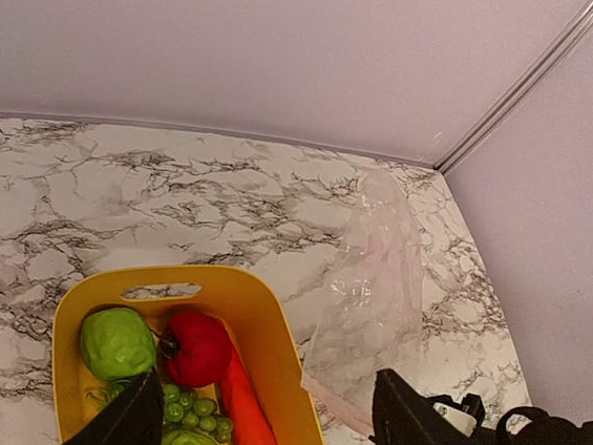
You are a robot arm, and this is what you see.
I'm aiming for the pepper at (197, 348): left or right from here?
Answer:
left
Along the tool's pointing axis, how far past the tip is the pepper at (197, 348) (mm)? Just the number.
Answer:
167
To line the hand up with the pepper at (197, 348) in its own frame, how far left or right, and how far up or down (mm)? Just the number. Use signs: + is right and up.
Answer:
[-64, -167]
